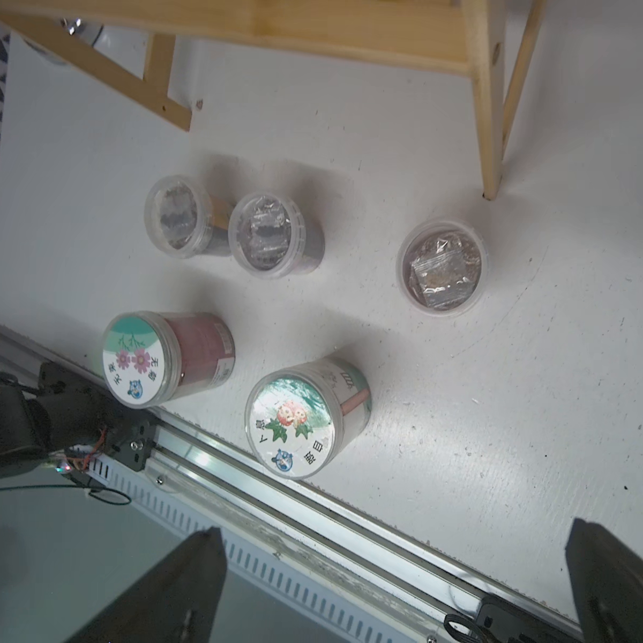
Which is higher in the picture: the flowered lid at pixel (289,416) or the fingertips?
The flowered lid at pixel (289,416).
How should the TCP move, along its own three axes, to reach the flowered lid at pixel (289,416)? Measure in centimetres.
Left 6.8 cm, down 9.0 cm, forward 16.2 cm.
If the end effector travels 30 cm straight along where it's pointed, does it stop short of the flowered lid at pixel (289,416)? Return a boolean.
False
